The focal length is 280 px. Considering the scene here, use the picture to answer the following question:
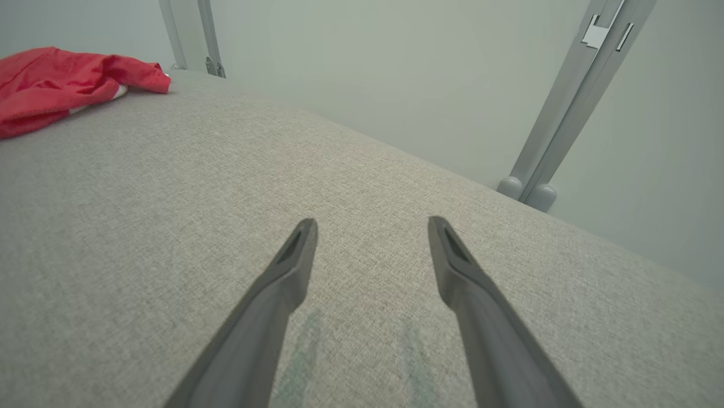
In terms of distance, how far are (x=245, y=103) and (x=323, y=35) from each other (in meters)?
0.37

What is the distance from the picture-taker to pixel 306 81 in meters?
0.71

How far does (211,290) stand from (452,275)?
0.402ft

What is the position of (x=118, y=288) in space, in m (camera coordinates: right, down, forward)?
(-0.124, 0.045, 0.138)

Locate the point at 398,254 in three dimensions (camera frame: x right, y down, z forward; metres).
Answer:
(0.024, 0.032, 0.171)

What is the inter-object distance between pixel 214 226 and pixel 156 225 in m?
0.04

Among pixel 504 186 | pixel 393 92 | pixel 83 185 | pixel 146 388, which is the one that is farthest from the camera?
pixel 393 92

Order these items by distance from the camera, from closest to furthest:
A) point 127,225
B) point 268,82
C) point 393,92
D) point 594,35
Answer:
1. point 127,225
2. point 594,35
3. point 393,92
4. point 268,82

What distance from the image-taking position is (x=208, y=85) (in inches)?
15.28

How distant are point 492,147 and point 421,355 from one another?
47.5 cm

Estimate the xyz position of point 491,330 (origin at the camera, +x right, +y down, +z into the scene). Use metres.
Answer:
(0.030, 0.029, 0.062)

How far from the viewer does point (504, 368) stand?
54mm

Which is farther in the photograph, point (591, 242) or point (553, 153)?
point (553, 153)

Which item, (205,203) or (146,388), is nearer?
(146,388)

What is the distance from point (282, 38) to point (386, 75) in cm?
31.8

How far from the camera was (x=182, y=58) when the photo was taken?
32.75 inches

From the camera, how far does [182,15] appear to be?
786 mm

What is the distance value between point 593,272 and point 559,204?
382 mm

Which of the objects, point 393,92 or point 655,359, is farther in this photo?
point 393,92

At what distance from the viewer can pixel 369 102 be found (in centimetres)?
62.8

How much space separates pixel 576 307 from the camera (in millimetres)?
157

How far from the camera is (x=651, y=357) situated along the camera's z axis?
0.14 m

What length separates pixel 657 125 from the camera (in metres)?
0.37
